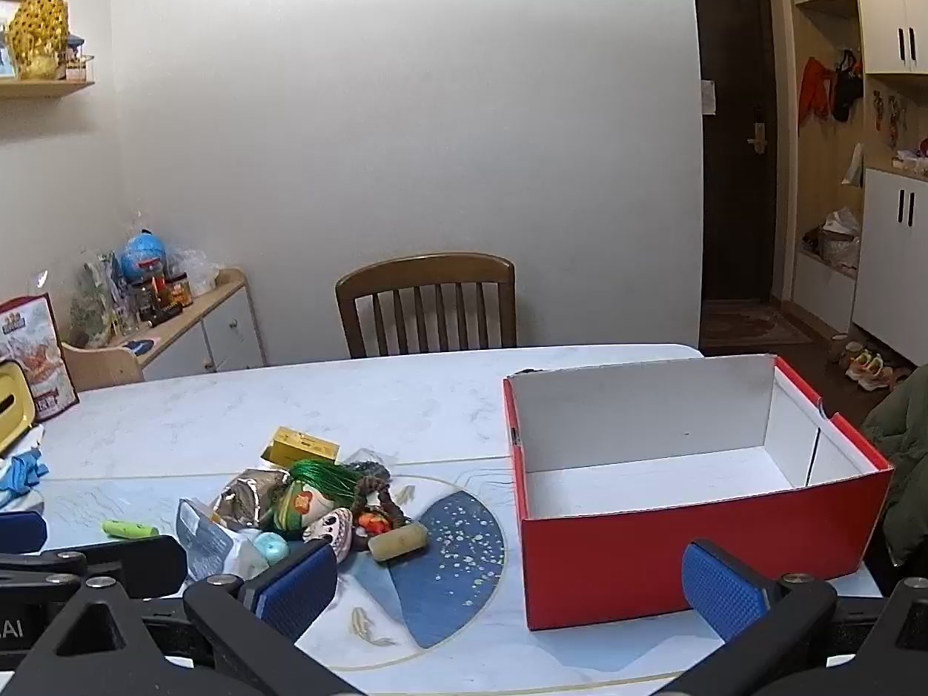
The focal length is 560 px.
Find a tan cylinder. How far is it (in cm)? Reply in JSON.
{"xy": [399, 542], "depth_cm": 45.1}
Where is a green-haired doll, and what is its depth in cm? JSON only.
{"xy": [309, 493], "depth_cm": 48.6}
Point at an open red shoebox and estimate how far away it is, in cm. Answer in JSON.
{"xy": [687, 482], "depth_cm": 52.1}
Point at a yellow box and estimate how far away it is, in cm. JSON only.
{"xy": [299, 446], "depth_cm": 54.7}
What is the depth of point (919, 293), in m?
1.821
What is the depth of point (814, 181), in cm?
260.2
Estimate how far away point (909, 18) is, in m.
1.367
